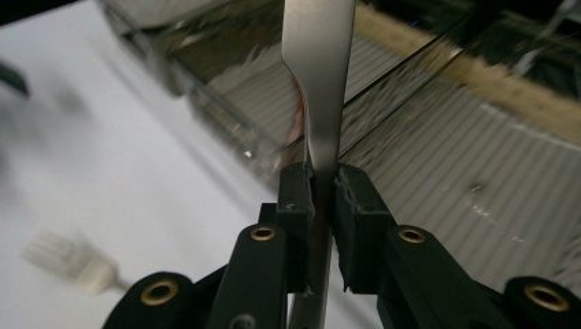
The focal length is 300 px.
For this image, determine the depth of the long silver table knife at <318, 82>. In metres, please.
It's roughly 0.091 metres from the lens.
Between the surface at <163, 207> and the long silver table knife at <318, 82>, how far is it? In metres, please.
It comes to 0.209 metres.
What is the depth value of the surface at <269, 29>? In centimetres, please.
34.2 centimetres or so.
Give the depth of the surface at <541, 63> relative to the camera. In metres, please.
Maybe 0.275 metres.
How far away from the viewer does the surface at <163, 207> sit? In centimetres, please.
I'd say 25.3 centimetres.
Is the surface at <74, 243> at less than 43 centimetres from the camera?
Yes.
